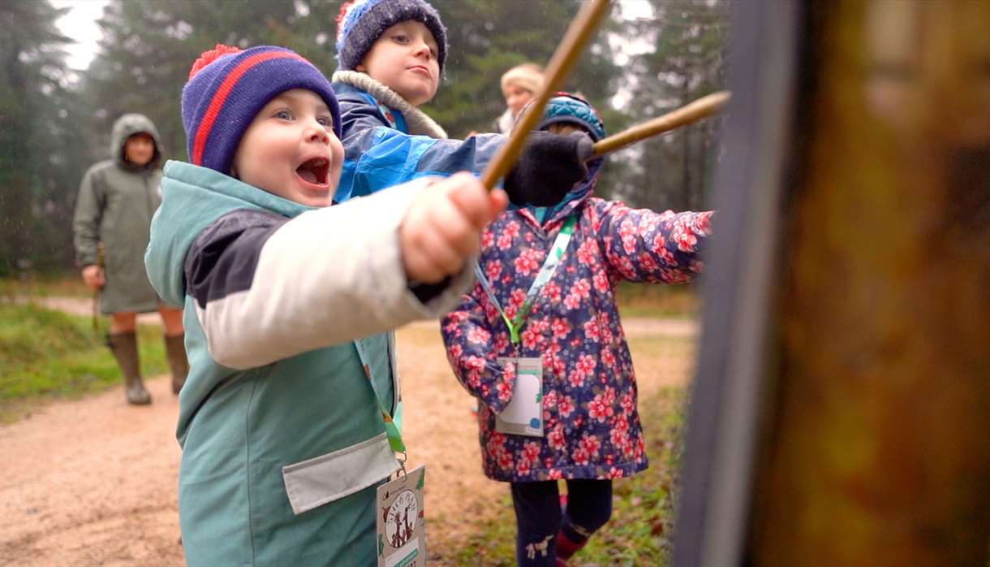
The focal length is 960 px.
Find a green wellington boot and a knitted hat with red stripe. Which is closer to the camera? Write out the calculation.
Green wellington boot: pixel (129, 365), depth ≈ 418.9 cm
Knitted hat with red stripe: pixel (239, 96), depth ≈ 134.5 cm
Compare the depths: 134.5 < 418.9
Closer to the camera: knitted hat with red stripe
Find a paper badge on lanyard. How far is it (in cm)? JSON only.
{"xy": [523, 400], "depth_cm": 185.3}
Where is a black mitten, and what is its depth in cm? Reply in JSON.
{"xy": [548, 169], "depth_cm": 128.9}
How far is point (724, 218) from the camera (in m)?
0.81
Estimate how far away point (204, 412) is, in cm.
133.3
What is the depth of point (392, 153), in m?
1.53
